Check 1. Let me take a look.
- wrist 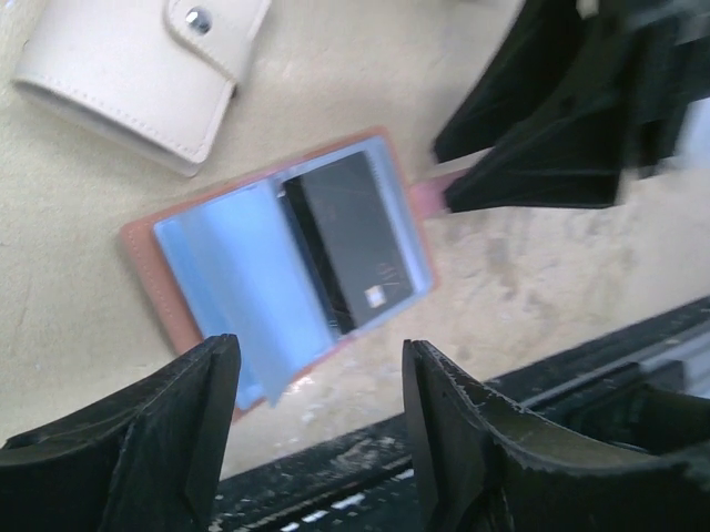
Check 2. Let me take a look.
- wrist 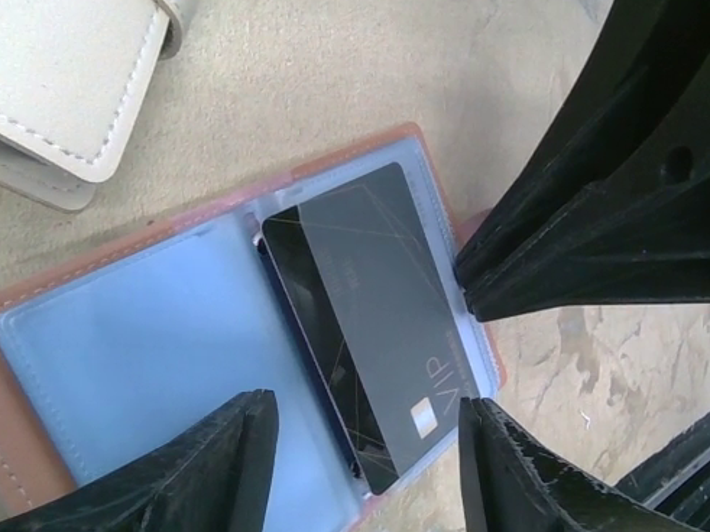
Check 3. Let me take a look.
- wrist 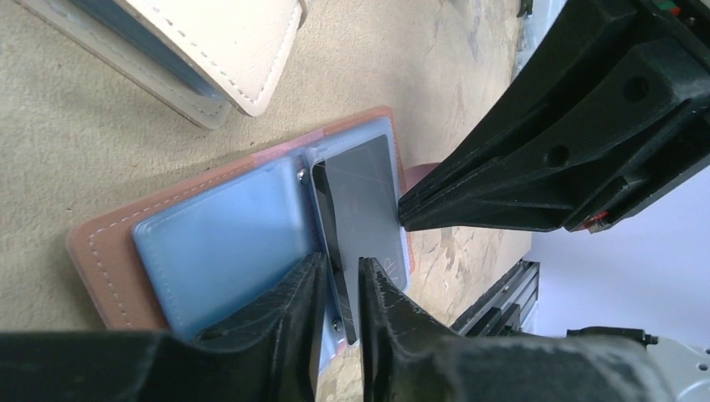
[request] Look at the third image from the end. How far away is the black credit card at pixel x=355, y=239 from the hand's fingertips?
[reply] Around 11.5 centimeters, I'd say.
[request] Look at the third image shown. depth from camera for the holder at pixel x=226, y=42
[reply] I'd estimate 8.5 centimeters.
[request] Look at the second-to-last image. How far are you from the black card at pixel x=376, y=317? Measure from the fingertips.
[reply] I estimate 4.0 centimeters.
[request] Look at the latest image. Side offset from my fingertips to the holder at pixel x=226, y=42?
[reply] Probably 2.4 centimeters to the left.
